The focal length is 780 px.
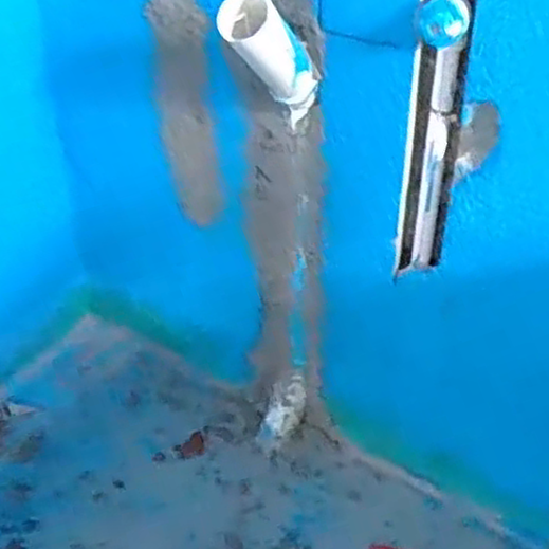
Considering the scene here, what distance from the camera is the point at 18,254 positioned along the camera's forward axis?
3.468 feet

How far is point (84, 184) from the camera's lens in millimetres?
1067

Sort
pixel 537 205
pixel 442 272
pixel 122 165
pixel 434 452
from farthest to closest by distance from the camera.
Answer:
pixel 122 165 → pixel 434 452 → pixel 442 272 → pixel 537 205

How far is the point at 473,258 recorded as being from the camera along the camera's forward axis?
82.1 centimetres

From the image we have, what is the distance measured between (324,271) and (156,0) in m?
0.353

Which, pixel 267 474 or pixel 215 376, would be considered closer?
pixel 267 474

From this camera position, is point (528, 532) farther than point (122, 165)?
No

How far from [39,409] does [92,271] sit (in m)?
0.210

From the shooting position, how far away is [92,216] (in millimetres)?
1092

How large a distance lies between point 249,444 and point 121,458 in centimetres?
17.2

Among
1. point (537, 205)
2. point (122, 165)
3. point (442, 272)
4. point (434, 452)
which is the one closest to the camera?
point (537, 205)

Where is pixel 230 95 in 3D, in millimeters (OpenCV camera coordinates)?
(-48, -192, 841)

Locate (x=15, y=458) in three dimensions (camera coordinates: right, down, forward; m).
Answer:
(-0.351, 0.249, 1.050)

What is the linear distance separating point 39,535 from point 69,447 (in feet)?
0.452

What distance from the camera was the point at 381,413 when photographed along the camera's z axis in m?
0.999

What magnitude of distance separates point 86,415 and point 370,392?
1.310 feet

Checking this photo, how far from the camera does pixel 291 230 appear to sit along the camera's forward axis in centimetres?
91.5

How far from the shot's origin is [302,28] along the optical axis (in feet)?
2.470

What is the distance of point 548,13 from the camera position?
0.636 metres

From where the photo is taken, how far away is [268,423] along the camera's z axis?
3.473 ft

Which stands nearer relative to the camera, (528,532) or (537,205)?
(537,205)

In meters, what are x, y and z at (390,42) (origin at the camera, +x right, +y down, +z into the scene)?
(0.105, -0.210, 0.712)

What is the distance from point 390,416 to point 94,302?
465 millimetres
